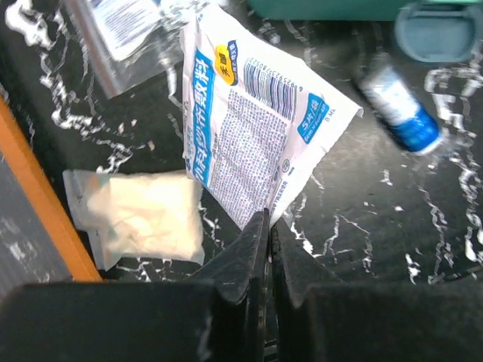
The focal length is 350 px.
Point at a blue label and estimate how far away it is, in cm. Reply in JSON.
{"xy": [316, 110], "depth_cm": 11.6}
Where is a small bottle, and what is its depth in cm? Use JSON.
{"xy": [382, 87], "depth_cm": 27.7}
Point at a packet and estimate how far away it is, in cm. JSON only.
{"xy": [264, 117], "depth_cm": 13.9}
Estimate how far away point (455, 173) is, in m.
0.333
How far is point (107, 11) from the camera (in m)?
0.252
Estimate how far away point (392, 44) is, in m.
0.297
